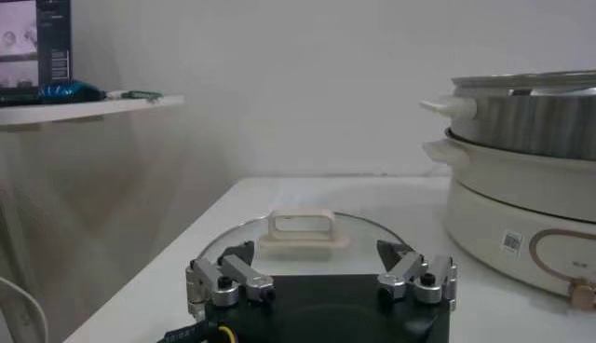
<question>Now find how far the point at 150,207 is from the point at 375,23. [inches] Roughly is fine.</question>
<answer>29 inches</answer>
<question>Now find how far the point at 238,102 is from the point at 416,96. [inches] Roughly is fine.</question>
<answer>16 inches</answer>
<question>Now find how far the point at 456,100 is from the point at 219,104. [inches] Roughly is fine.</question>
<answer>21 inches</answer>
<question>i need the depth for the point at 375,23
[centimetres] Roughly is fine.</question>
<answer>64 centimetres</answer>
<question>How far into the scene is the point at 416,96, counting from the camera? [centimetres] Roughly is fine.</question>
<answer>67 centimetres</answer>
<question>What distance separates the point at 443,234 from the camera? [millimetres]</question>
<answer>448 millimetres</answer>
